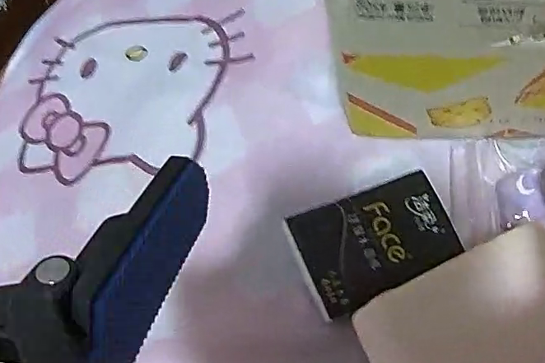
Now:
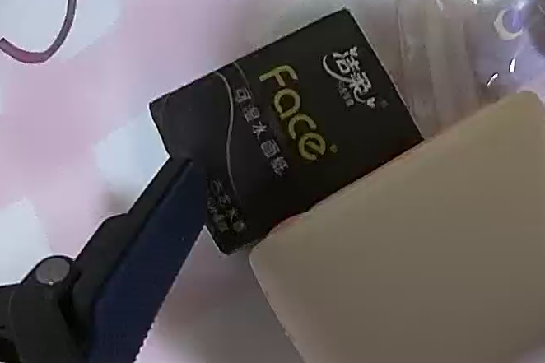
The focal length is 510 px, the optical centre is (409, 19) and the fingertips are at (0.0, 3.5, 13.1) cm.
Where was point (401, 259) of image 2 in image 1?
[457, 313]
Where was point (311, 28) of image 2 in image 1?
[399, 180]
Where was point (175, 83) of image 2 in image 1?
[303, 207]
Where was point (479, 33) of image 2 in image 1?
[506, 189]
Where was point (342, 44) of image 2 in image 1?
[418, 191]
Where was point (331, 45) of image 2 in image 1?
[411, 192]
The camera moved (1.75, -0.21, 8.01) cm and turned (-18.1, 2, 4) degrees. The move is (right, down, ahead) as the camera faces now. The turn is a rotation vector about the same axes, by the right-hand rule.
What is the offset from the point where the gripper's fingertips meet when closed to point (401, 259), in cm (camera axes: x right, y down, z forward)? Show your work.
In image 1: (457, 313)
Lens distortion: too large to triangulate
Depth by eye: about 9.5 cm
Right of the camera: about -0.2 cm
Down from the camera: about 4.8 cm
Offset = (right, down, depth) - fingertips = (-0.2, 4.8, 9.5) - (0.0, 3.5, 13.1) = (-0.2, 1.3, -3.6) cm
Between the fingers? maybe
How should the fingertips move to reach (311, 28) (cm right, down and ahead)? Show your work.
In image 1: (399, 180)
Lens distortion: small
With the camera's turn undone = (399, 180) rotated by (18.1, -2, -4) degrees = (387, 15)
Disparity in x = 387 - 311 = 76 px
Pixels from centre = 387 - 409 = -22 px
Depth = (focal length * move right - pixels from centre * move ahead) / disparity = (510 * 1.75 - (-22) * 8.01) / 76 = (892.5 - (-176.22)) / 76 = 1068.72 / 76 = 14.1 cm
Right of the camera = (x - centre x) * depth / focal length = (311 - 409) * 14.1 / 510 = -2.7 cm
Down from the camera = (y - centre y) * depth / focal length = (28 - 19) * 14.1 / 510 = 0.2 cm
Offset = (right, down, depth) - fingertips = (-2.7, 0.2, 14.1) - (0.0, 3.5, 13.1) = (-2.7, -3.3, 1.0) cm
Between the fingers? no
